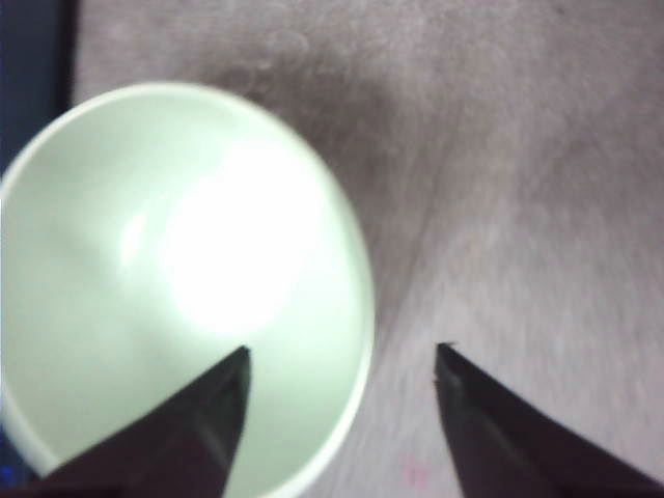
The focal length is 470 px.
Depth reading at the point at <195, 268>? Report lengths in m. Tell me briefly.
Maybe 0.202 m.
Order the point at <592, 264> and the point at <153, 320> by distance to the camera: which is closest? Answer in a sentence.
The closer one is the point at <592, 264>.
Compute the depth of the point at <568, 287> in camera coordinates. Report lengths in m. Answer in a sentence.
The depth is 0.172 m.
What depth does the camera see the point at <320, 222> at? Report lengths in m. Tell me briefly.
0.151 m or so.
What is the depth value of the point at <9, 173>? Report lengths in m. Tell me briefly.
Roughly 0.150 m from the viewpoint.
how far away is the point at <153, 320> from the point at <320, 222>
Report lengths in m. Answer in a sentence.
I get 0.103 m.
